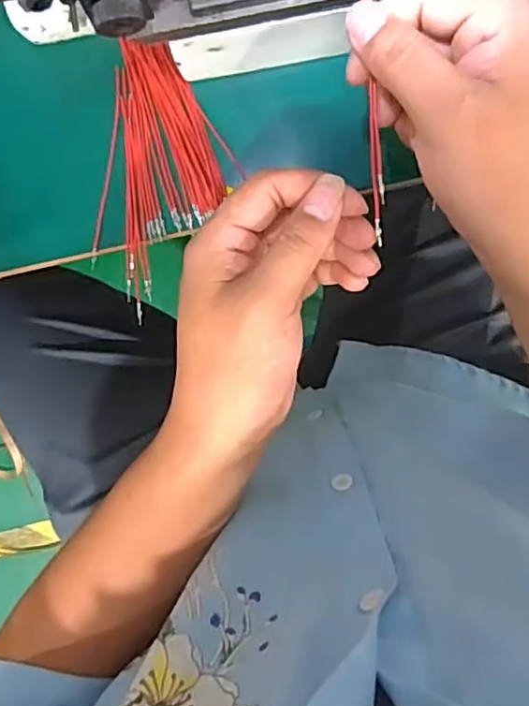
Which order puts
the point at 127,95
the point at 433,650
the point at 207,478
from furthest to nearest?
1. the point at 127,95
2. the point at 207,478
3. the point at 433,650

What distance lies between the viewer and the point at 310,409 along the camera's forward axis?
0.446m

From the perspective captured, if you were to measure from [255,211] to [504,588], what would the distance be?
0.620 feet

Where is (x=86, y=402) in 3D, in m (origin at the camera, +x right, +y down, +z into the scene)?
(-0.159, 0.043, 0.561)

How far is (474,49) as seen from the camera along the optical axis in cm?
22.4

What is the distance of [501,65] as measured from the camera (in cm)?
21.6

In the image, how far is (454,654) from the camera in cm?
24.1

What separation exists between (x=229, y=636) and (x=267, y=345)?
134mm

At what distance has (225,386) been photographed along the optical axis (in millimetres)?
258

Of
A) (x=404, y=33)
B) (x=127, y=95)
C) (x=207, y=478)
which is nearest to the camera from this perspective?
(x=404, y=33)

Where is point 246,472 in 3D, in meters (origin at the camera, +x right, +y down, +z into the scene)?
(-0.008, 0.055, 0.293)

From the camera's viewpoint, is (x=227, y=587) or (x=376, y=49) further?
(x=227, y=587)

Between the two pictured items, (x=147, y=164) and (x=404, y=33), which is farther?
(x=147, y=164)

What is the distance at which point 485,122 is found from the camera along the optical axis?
8.46 inches

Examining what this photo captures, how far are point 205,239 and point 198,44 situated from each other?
0.096 meters

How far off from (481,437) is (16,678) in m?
0.288

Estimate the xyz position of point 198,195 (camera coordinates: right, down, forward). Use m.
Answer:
(-0.036, -0.086, 0.331)

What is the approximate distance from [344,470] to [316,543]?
5.7 cm

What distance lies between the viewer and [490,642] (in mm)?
240

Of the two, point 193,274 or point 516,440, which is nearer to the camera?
point 193,274

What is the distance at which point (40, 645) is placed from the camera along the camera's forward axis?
34.0 cm

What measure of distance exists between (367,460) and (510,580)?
0.123 metres

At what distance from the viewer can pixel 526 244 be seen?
0.775 ft
